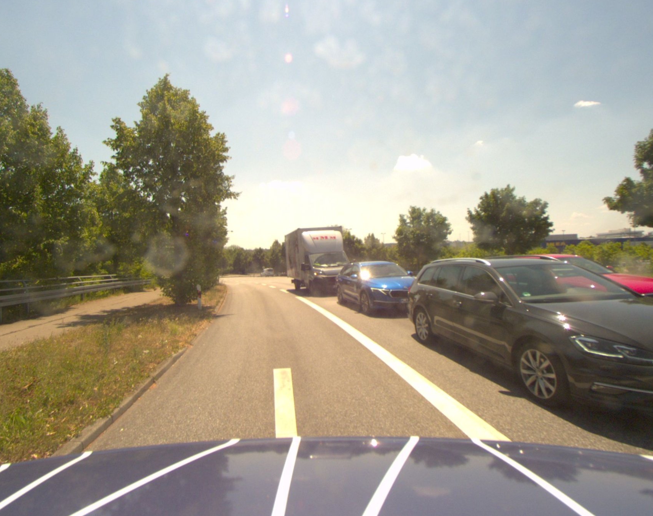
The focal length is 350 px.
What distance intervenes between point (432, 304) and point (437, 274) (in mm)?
617

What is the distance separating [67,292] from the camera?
41.8 feet

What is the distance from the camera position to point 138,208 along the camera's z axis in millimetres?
11509

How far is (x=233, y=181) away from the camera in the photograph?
12698mm

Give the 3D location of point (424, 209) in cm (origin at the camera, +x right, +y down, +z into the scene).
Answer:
(1209, -608, 4526)

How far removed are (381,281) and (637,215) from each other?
19.8m

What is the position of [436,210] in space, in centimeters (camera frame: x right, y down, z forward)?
(1320, -579, 4403)

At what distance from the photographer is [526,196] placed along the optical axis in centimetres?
3383

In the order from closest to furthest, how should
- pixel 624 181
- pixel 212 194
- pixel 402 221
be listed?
pixel 212 194, pixel 624 181, pixel 402 221

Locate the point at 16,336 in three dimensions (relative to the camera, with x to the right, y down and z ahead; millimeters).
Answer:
(-7498, 1892, 7756)

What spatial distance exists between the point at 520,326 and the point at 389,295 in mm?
5272

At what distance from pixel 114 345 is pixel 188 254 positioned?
6.55 meters

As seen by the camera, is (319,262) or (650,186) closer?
(319,262)

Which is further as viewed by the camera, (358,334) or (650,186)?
(650,186)

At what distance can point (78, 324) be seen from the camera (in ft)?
31.0

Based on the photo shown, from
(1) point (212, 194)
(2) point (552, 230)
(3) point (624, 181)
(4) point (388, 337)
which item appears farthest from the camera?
(2) point (552, 230)

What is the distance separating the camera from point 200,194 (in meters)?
12.2

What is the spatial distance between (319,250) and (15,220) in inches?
453

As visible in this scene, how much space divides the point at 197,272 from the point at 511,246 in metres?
33.1

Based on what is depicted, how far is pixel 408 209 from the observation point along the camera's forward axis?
45.5m

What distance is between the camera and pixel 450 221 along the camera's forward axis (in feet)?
143

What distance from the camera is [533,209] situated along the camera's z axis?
1330 inches

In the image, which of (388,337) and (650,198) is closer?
(388,337)
